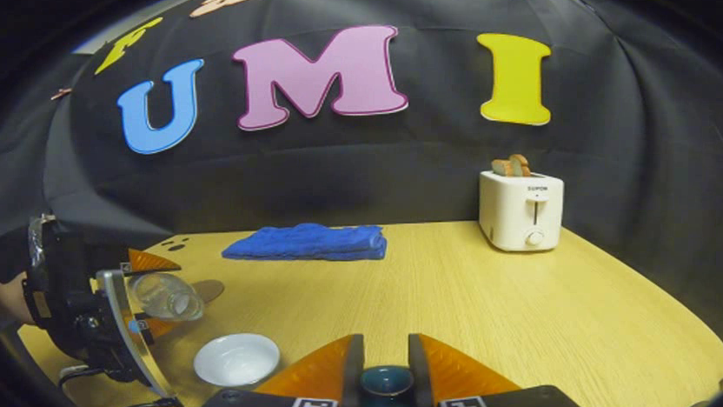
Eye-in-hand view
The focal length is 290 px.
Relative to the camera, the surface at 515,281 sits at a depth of 35.2 centimetres.
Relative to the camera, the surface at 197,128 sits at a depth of 60.9 centimetres.
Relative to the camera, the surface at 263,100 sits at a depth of 58.3 centimetres.
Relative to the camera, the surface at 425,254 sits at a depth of 49.8 centimetres.
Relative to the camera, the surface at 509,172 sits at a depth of 47.7 centimetres.
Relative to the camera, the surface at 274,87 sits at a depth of 57.6 centimetres.
